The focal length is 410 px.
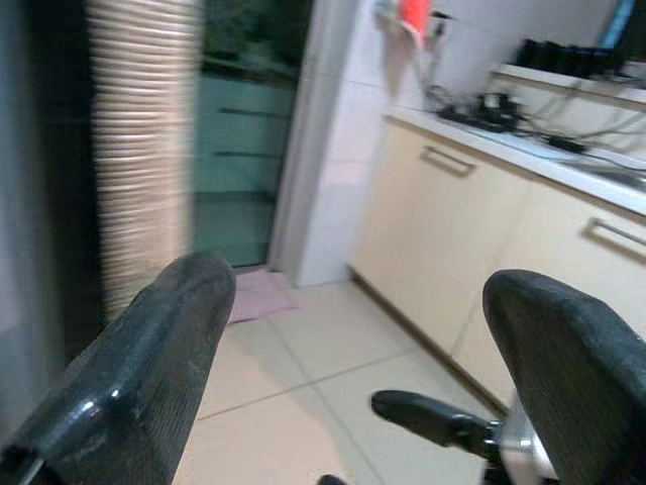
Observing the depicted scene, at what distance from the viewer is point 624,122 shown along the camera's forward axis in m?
1.167

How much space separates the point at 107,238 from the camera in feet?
0.340

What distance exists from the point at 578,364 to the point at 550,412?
0.045 ft

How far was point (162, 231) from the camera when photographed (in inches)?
4.52

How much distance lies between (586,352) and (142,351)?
0.069 metres

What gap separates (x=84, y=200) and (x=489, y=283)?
100 mm

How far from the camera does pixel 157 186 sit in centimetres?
10.8

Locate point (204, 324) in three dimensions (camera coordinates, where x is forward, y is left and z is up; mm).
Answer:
(78, 23, -15)

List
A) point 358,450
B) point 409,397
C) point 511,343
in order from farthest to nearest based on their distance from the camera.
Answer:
point 358,450 → point 409,397 → point 511,343

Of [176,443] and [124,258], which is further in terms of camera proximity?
[124,258]

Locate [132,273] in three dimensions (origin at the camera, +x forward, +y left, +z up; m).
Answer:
(0.112, 0.053, -0.008)

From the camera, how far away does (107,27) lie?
0.086 m

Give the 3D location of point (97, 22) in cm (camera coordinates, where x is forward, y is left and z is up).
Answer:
(8.4, 4.7, 4.6)

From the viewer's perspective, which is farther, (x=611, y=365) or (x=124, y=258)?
(x=124, y=258)

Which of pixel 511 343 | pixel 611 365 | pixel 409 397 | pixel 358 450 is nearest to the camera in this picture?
pixel 611 365

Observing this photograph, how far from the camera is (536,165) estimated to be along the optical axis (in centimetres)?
100.6

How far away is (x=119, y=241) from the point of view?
0.348 feet

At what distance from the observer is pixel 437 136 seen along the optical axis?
4.031 feet

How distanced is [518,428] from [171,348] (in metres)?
0.167

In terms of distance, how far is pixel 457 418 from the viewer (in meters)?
0.207

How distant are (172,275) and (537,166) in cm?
109.6

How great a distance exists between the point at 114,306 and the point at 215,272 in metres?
0.043
